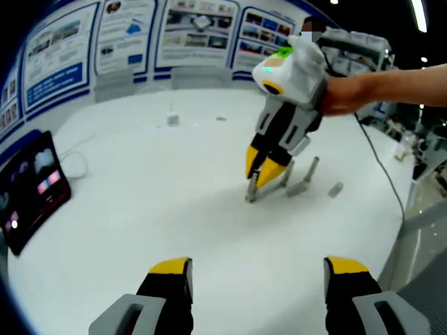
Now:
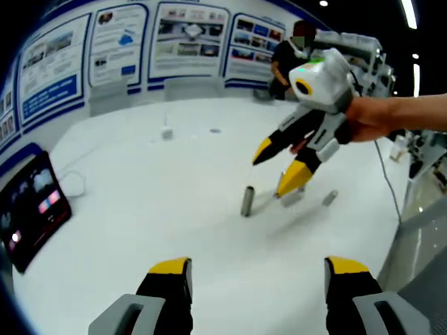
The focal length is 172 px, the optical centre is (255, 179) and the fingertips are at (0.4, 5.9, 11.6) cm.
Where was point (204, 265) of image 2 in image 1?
[204, 254]
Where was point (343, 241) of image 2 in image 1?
[347, 235]
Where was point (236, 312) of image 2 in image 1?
[235, 305]
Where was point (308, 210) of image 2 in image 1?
[313, 202]
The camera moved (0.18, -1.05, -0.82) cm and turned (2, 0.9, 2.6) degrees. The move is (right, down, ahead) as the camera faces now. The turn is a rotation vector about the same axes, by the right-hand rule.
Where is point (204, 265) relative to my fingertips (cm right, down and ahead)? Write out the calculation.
Same point in image 1: (204, 254)
Lens distortion: too large to triangulate
Depth: about 19.8 cm
Right of the camera: about -6.7 cm
Down from the camera: about 11.3 cm
Offset = (right, down, depth) - fingertips = (-6.7, 11.3, 19.8) - (0.4, 5.9, 11.6) = (-7.1, 5.4, 8.2) cm
Is that point where the fingertips would close? no
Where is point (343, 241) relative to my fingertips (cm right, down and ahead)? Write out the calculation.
Same point in image 1: (347, 235)
Lens distortion: too large to triangulate
Depth: about 26.4 cm
Right of the camera: about 15.7 cm
Down from the camera: about 11.0 cm
Offset = (right, down, depth) - fingertips = (15.7, 11.0, 26.4) - (0.4, 5.9, 11.6) = (15.3, 5.1, 14.8) cm
Is that point where the fingertips would close? no
